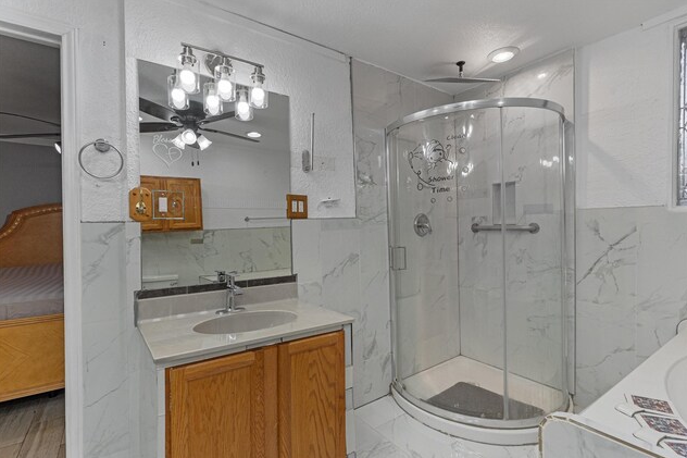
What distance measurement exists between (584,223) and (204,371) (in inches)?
90.9

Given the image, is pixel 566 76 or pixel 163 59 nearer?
pixel 163 59

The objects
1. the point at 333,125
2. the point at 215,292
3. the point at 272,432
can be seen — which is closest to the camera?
the point at 272,432

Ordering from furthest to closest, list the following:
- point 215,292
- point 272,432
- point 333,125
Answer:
1. point 333,125
2. point 215,292
3. point 272,432

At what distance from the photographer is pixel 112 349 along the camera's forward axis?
5.01ft

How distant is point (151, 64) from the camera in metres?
1.60

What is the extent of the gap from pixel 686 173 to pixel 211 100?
256 centimetres

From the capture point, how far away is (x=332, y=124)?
7.26ft

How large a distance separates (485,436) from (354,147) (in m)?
1.91

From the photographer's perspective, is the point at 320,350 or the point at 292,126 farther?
the point at 292,126

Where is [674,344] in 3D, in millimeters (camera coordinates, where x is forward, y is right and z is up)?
(1548, 1502, -523)

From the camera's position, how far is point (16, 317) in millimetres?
2034

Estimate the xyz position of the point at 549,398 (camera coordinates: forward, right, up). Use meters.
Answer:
(2.12, 1.28, -1.05)

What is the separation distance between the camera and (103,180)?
150cm

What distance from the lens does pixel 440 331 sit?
260cm

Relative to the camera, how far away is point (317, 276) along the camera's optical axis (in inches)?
84.3

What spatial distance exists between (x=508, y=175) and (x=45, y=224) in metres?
3.84

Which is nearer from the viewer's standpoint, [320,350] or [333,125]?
[320,350]

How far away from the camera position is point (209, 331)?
1.65 metres

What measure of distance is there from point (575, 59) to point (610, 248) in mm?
1223

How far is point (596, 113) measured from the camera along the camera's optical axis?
6.96ft

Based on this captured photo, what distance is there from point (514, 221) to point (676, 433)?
61.1 inches

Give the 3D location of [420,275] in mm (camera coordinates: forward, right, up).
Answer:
(2503, 562, -343)
